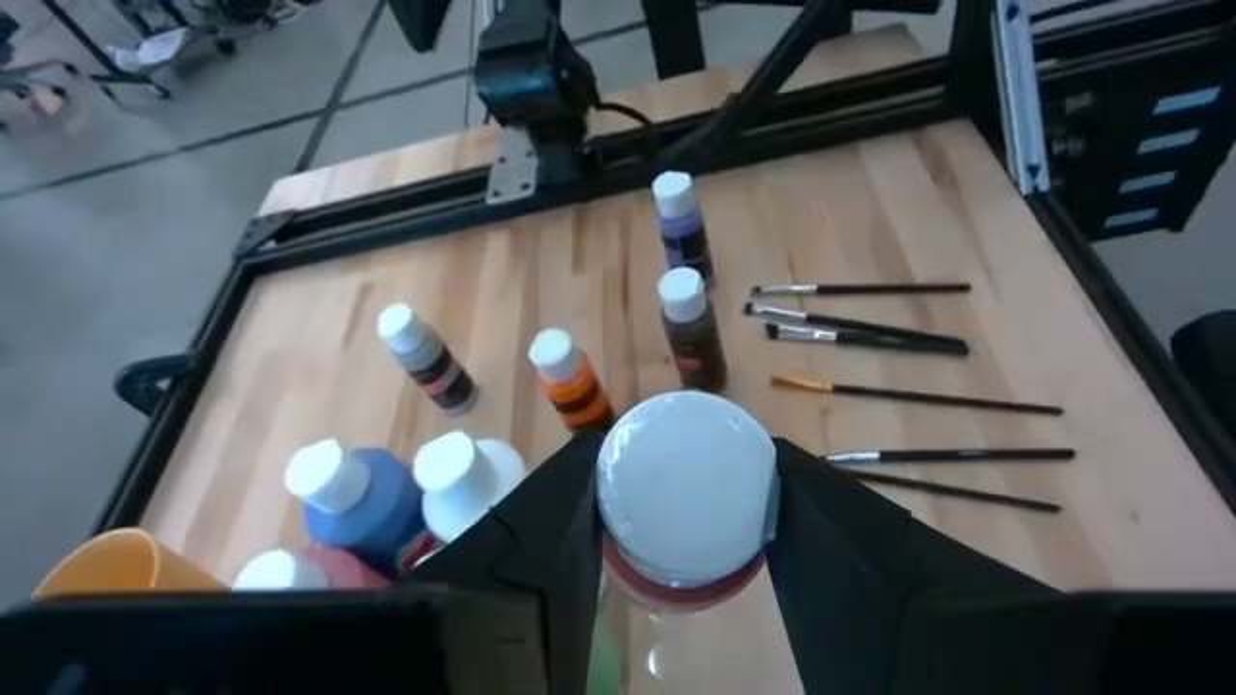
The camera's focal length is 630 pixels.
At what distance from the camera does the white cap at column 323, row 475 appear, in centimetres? The white cap at column 323, row 475 lies at roughly 26.5 centimetres from the camera.
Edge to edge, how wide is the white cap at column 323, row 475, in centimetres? Width-wise, the white cap at column 323, row 475 comes in at 3.4 centimetres.
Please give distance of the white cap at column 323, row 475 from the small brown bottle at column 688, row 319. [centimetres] Taking depth into account, the white cap at column 323, row 475 and the small brown bottle at column 688, row 319 are 21.4 centimetres apart.
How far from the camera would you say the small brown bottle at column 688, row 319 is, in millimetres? The range from the camera to the small brown bottle at column 688, row 319 is 378 millimetres.
